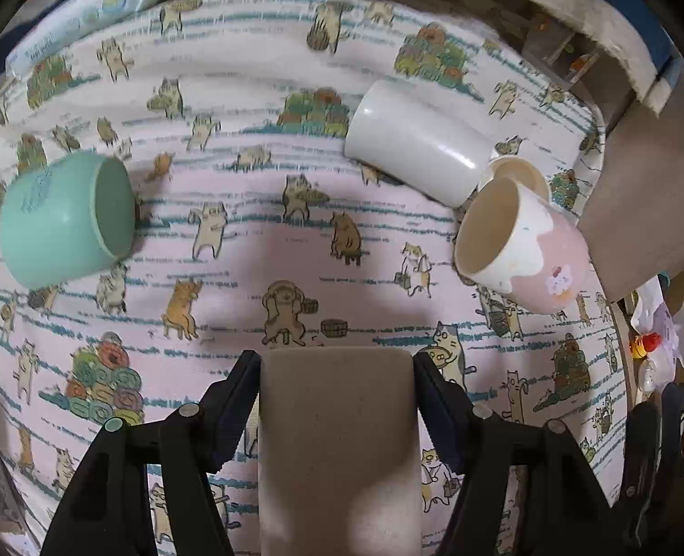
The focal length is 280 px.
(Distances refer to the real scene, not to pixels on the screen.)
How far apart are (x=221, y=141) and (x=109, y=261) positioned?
0.16 meters

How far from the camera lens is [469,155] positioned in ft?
0.62

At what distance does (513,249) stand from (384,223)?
10.6cm

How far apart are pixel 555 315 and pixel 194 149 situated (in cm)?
40.1

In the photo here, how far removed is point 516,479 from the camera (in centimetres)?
14.0

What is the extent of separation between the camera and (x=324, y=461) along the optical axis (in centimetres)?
8.0

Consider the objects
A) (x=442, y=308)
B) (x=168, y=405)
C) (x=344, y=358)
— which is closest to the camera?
(x=344, y=358)

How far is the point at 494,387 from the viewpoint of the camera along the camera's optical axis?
17.2 centimetres

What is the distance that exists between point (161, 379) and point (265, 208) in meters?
0.15

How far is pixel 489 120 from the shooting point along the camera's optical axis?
0.25 m

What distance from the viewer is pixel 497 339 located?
0.19 m

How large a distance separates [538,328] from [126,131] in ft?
1.55

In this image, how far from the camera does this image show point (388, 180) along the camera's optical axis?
24.9 cm

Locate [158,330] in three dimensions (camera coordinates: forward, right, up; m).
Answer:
(0.149, -0.118, -0.034)

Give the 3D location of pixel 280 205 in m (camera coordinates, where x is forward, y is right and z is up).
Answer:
(0.211, -0.048, 0.057)

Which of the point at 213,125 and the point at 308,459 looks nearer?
the point at 308,459

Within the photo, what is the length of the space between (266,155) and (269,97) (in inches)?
2.51

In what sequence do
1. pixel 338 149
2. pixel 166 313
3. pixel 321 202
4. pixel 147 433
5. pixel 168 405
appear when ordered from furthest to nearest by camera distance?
pixel 338 149 > pixel 321 202 > pixel 166 313 > pixel 168 405 > pixel 147 433

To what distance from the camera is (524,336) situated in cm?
20.3

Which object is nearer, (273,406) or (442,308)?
(273,406)

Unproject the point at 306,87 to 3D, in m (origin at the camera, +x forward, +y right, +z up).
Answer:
(0.217, -0.032, 0.180)

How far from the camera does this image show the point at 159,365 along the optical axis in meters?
0.14

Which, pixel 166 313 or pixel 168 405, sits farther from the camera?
pixel 166 313
